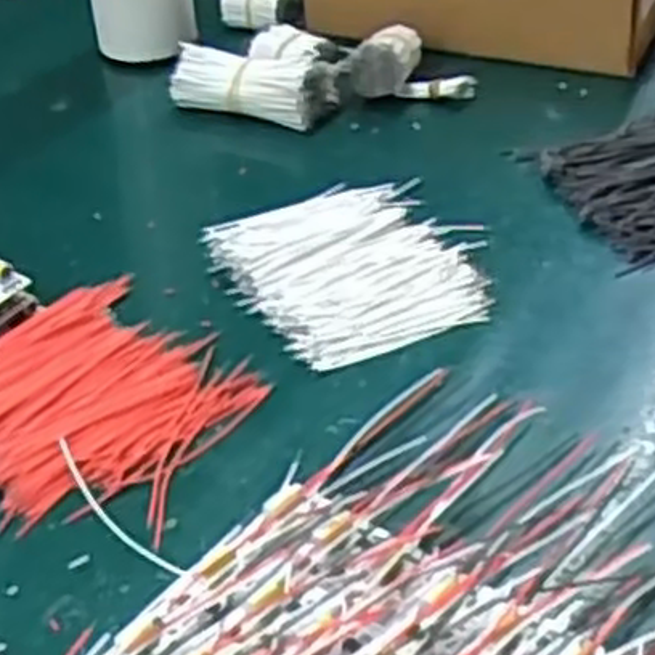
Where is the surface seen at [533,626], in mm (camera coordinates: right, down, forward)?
(63, 91, 359)

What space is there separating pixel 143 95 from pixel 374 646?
0.456m

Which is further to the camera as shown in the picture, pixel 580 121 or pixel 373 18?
pixel 373 18

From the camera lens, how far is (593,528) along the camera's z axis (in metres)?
0.391

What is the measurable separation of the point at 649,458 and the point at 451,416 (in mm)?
74

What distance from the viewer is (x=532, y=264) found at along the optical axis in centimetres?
52.1

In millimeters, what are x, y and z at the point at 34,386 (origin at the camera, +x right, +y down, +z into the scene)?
(-119, 24, 463)

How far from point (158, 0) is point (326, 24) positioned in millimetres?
112

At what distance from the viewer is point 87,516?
1.365 feet

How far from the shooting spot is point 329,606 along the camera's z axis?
37.1cm

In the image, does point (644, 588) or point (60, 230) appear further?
point (60, 230)

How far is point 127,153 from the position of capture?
26.09 inches

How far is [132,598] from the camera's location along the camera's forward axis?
0.387 metres

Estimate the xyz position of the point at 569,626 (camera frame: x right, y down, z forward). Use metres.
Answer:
(0.074, 0.091, 0.359)

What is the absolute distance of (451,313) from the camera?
0.496 meters

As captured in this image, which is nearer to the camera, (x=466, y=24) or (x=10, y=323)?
(x=10, y=323)

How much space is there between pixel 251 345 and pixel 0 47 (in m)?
0.385

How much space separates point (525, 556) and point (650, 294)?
0.167 m

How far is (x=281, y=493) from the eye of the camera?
16.03 inches

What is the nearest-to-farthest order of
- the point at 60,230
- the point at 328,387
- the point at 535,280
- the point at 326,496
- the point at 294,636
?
the point at 294,636
the point at 326,496
the point at 328,387
the point at 535,280
the point at 60,230

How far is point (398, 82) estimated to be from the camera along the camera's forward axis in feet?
2.152

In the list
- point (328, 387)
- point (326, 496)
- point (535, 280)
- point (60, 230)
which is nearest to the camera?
point (326, 496)

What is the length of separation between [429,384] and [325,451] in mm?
53
